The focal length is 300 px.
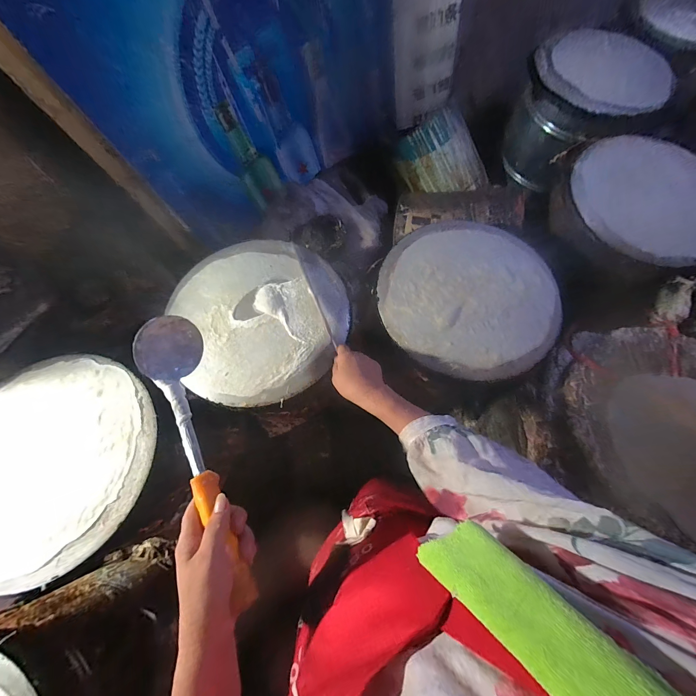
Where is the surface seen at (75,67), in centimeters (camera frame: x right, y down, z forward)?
(-43.2, -44.5, 47.0)

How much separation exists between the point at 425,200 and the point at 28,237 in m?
0.940

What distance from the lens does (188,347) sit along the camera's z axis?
45.9 centimetres

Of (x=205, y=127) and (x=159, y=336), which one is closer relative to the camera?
(x=159, y=336)

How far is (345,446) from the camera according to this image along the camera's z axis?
1360mm

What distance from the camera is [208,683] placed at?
264 millimetres

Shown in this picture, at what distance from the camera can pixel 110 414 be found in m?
0.530

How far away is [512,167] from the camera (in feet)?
3.304

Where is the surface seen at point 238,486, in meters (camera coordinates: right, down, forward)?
(-0.411, 0.523, 1.115)

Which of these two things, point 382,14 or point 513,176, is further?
point 513,176

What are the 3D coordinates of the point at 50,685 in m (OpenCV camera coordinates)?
(-0.447, 0.507, 0.445)

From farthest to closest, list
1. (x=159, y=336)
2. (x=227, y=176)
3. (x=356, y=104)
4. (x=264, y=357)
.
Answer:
(x=356, y=104) → (x=227, y=176) → (x=264, y=357) → (x=159, y=336)

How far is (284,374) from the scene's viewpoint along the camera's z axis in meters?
0.566

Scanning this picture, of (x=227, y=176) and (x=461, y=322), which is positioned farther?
(x=227, y=176)

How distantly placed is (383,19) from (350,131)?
9.67 inches

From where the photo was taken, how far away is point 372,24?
70.8 cm

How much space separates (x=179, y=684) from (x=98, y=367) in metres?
0.524

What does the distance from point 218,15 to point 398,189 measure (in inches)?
26.83

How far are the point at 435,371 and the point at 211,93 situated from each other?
29.05 inches

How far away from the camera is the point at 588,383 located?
0.640 metres

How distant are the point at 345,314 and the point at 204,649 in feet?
1.652

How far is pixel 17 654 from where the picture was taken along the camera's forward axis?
0.449 metres

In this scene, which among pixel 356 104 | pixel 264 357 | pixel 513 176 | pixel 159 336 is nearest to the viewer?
pixel 159 336
